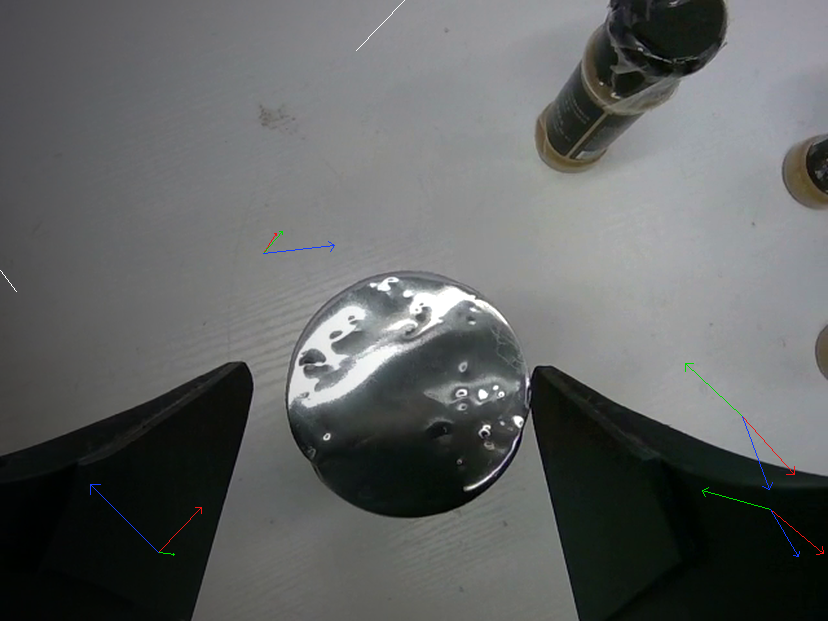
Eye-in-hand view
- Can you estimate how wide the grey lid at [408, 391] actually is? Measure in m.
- 0.055 m
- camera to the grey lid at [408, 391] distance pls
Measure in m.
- 0.112 m
